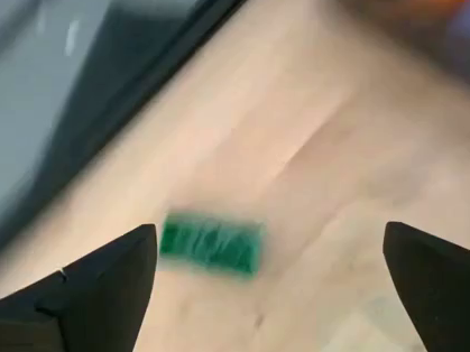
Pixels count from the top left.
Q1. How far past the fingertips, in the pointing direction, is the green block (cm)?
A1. 13.6 cm

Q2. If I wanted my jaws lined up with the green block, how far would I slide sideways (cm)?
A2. left: 3.2 cm

